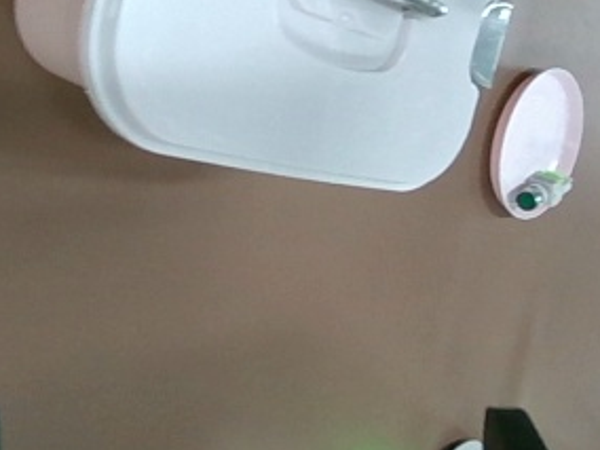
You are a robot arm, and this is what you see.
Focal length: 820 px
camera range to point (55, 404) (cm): 60.8
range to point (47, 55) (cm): 46.5
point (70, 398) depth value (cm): 61.6
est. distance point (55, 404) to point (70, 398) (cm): 1.2
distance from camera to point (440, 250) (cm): 91.5
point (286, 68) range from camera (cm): 46.1
